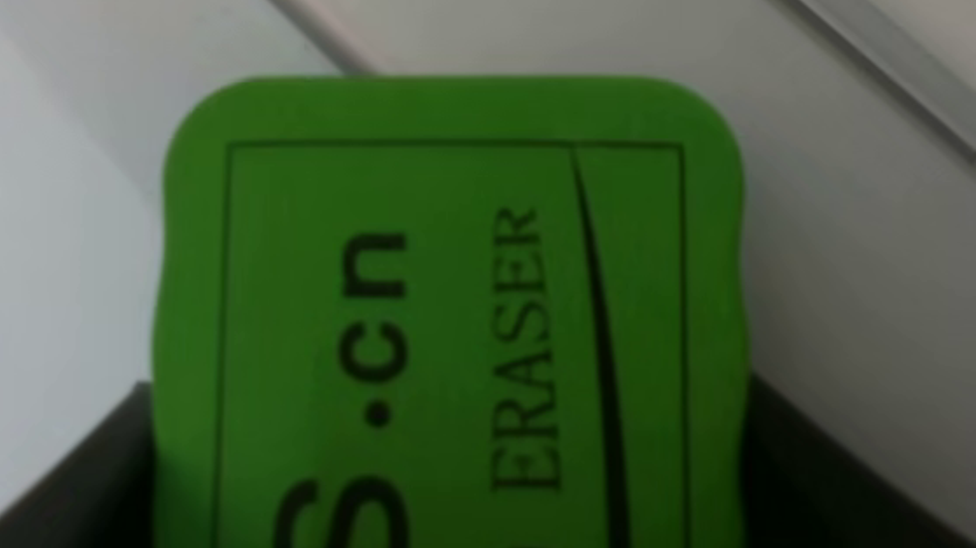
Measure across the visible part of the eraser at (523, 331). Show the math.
True size ≈ 5.3 cm
Edge pixels: (154, 331), (745, 331)
Size in the image = 745 - 154 = 591 px
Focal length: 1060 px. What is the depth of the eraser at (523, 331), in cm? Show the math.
Distance from the camera = focal length × true size / size in the image = 1060 × 5.3 / 591 = 9.5 cm
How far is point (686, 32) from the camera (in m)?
0.124
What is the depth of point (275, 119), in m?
0.097
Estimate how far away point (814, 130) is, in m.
0.122
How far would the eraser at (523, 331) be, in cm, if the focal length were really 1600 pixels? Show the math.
Distance from the camera = focal length × true size / size in the image = 1600 × 5.3 / 591 = 14.3 cm
